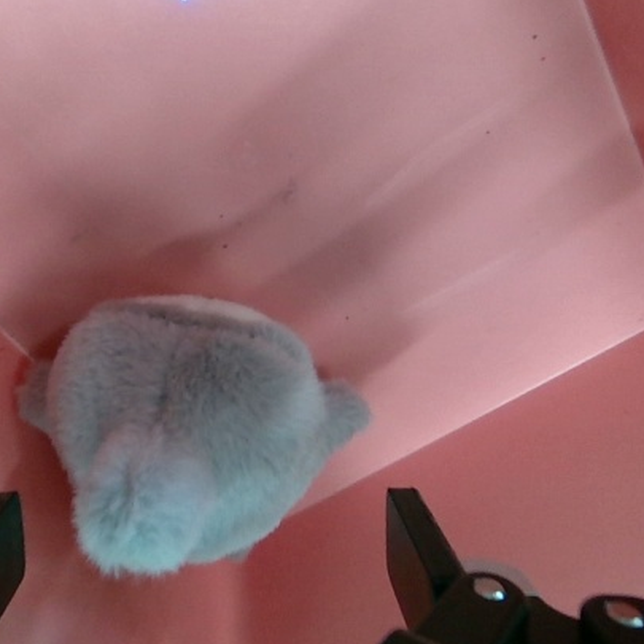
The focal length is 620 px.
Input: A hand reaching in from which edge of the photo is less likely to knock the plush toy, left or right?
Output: right
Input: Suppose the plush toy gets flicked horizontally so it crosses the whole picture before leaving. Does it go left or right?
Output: right
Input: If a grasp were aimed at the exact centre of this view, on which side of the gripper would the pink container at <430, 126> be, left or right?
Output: right
